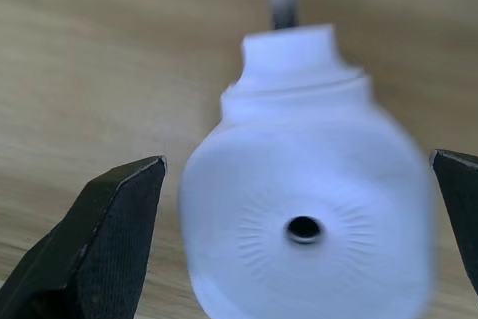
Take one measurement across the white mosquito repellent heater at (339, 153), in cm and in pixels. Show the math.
Physical span ≈ 4.8 cm
Edge pixels: (194, 153), (419, 153)
Apparent span = 419 - 194 = 225 px
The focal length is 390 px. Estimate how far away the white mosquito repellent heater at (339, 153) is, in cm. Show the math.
Distance = focal length × physical span / apparent span = 390 × 4.8 / 225 = 8.3 cm
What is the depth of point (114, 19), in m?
0.116
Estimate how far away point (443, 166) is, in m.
0.096
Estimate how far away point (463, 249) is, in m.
0.091
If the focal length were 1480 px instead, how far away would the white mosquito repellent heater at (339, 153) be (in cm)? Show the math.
Distance = focal length × physical span / apparent span = 1480 × 4.8 / 225 = 31.6 cm
